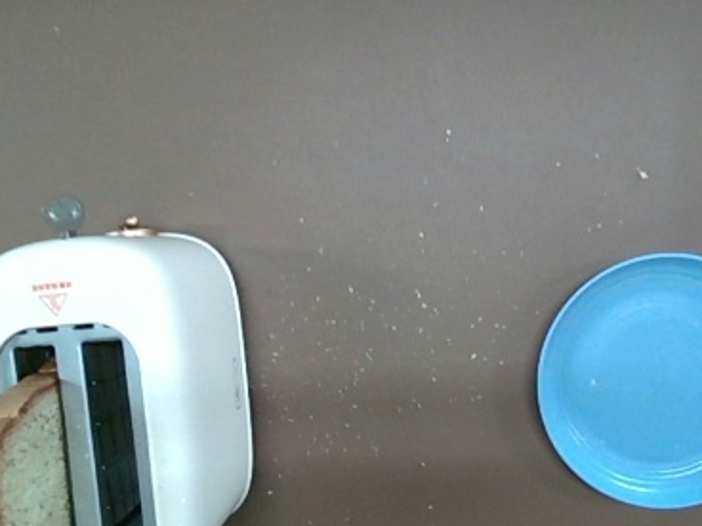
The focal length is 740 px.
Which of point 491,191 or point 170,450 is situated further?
point 491,191

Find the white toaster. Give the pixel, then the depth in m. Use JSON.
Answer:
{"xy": [193, 384], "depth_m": 0.461}

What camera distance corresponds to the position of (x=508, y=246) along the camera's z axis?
1.894 ft

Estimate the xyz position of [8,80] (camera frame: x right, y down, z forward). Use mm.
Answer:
(-272, -144, 611)

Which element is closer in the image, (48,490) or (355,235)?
(48,490)

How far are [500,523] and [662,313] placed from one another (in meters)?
0.21

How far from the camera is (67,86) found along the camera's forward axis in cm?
60.7

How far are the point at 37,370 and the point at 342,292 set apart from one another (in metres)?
0.23

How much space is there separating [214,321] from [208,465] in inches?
3.95

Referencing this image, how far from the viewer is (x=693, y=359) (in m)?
0.56

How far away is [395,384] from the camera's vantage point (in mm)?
588

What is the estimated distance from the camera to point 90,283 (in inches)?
17.28

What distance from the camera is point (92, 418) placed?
44.9 centimetres

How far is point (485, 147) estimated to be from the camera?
1.893ft

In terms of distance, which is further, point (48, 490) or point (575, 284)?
point (575, 284)

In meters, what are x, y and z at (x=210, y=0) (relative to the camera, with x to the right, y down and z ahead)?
(-0.109, -0.204, 0.594)

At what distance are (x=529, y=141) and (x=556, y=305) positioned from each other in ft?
0.43

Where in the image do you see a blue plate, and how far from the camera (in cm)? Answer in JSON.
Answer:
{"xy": [670, 380], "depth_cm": 56.0}

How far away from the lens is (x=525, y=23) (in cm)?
57.2
